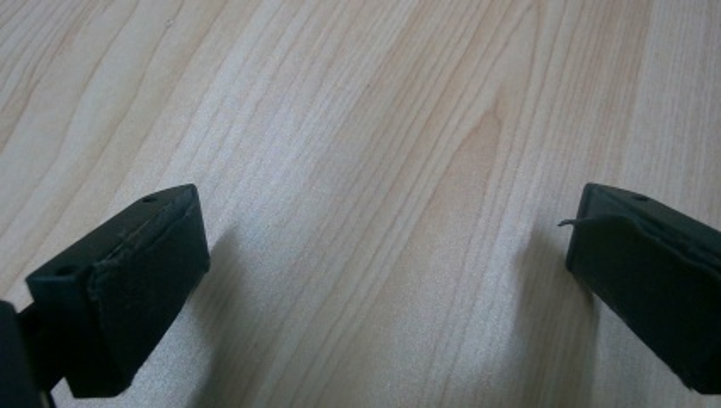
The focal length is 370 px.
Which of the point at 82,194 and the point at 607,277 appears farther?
the point at 82,194

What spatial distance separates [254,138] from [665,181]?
0.397 ft

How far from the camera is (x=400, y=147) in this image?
0.109 meters

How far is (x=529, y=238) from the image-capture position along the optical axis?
0.326ft

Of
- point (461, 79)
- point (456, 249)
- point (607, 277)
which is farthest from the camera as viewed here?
point (461, 79)

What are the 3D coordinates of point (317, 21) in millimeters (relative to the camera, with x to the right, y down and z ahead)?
(-15, -64, 128)

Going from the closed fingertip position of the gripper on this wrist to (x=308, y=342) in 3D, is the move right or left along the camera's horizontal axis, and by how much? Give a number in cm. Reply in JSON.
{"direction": "left", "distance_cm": 2.2}

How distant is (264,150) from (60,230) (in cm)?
5.8

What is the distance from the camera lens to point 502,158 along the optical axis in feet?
0.354

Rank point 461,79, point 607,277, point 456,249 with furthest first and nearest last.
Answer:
1. point 461,79
2. point 456,249
3. point 607,277

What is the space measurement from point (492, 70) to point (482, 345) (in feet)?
0.279

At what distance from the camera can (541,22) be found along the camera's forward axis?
129 millimetres

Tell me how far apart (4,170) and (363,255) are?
10.6 cm

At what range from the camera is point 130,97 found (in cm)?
11.6

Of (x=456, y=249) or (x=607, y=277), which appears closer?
(x=607, y=277)

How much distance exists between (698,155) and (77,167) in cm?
18.3

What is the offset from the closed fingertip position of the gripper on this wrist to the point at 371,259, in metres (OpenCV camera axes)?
(-0.007, 0.012, -0.015)

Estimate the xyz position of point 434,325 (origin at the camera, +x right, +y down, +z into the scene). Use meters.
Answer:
(0.018, 0.030, 0.091)

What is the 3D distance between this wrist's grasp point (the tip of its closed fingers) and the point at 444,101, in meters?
0.038

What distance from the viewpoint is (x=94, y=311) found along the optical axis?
0.053 m

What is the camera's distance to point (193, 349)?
0.088 metres

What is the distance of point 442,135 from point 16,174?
124 mm

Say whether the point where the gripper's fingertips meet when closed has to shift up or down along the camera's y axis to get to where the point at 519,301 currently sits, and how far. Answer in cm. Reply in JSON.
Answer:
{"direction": "down", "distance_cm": 2.3}

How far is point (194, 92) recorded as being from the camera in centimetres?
11.6

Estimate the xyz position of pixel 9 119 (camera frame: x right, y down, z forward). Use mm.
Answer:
(-108, -26, 112)

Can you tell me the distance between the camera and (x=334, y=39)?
12.5 cm

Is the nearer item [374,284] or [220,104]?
[374,284]
